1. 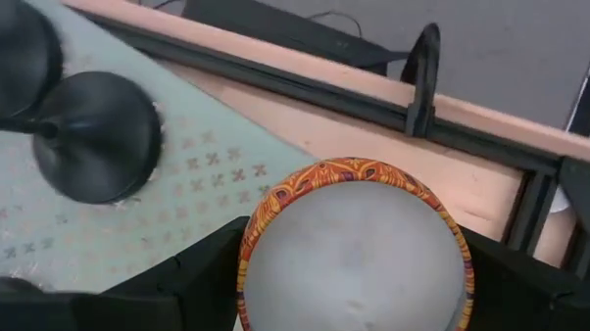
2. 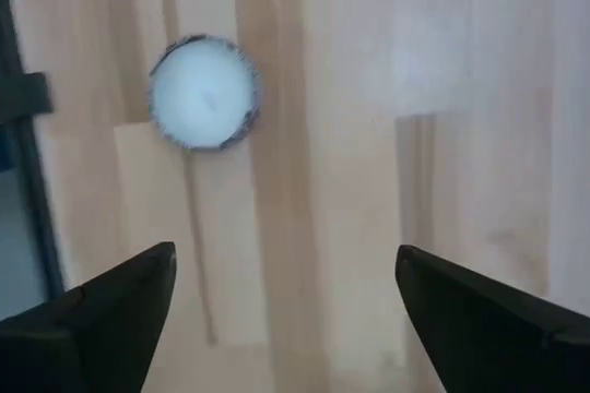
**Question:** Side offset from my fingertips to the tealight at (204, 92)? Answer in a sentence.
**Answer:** For the fingers to line up with the tealight at (204, 92), the hand should shift 3.6 centimeters to the left.

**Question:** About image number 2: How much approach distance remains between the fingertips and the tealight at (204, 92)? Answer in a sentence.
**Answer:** Counting only the direction the gripper points, the tealight at (204, 92) is ahead of the jaw tips by 9.1 centimeters.

